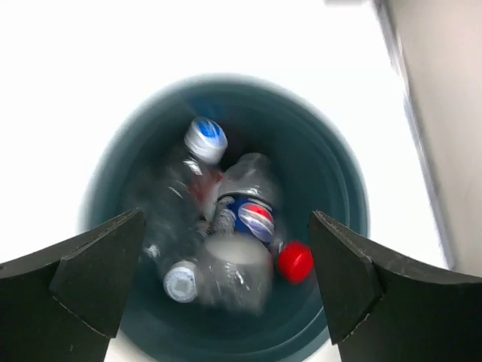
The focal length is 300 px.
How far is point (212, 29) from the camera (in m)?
0.515
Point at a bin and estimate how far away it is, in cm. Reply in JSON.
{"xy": [343, 188], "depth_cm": 27.4}
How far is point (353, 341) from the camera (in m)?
0.092
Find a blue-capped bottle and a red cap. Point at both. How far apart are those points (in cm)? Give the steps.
Blue-capped bottle: pixel (205, 139), depth ≈ 28.7 cm
Red cap: pixel (294, 261), depth ≈ 28.7 cm
Offset in the image plane ≈ 14.6 cm
Depth offset = 28.7 − 28.7 = 0.0 cm
Straight-line distance = √(offset in the image plane² + depth offset²) = √(14.6² + 0.0²) = 14.6 cm
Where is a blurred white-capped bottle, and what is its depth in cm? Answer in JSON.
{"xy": [181, 283], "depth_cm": 27.5}
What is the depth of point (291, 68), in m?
0.558
